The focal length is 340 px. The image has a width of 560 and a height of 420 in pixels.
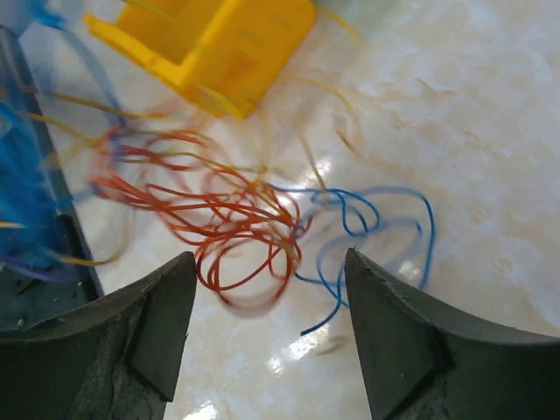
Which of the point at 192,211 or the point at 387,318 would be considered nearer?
the point at 387,318

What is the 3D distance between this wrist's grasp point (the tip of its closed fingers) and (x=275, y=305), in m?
0.10

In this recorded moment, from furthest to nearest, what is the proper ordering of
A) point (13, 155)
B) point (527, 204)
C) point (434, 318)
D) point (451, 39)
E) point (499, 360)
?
point (13, 155)
point (451, 39)
point (527, 204)
point (434, 318)
point (499, 360)

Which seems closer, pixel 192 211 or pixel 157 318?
pixel 157 318

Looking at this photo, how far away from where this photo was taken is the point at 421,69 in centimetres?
22.7

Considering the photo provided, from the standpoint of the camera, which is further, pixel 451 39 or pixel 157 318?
pixel 451 39

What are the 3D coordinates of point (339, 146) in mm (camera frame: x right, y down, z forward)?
(41, -46, 240)

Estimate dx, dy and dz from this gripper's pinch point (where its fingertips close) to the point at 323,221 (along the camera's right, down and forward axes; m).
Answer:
(0.033, -0.014, 0.085)

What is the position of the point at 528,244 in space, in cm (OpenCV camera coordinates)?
(13.4, 1.7, 18.2)

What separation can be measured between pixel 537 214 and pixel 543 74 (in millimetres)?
83

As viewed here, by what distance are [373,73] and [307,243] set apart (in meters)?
0.13

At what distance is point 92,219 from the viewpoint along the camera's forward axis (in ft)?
1.09

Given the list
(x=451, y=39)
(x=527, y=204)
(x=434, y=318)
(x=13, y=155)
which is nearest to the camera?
(x=434, y=318)

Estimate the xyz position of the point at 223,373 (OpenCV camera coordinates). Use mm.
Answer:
(-40, 113, 241)

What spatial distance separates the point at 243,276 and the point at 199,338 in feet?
0.19

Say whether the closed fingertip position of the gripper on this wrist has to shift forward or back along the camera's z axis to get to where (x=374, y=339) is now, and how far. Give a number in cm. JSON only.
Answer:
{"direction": "back", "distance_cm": 4.2}

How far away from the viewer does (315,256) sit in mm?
231

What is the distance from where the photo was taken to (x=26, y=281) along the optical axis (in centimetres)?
34.2

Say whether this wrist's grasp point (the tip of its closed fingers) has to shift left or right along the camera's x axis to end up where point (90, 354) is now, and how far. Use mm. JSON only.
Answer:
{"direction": "left", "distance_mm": 31}

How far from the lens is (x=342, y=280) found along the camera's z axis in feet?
0.72

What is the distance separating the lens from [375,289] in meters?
0.11

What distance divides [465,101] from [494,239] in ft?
0.28

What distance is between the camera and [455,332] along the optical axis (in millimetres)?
68

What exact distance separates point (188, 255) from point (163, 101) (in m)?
0.24

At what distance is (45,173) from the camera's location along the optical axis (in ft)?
1.24

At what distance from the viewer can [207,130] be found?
29.3 centimetres

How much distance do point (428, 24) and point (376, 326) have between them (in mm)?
219
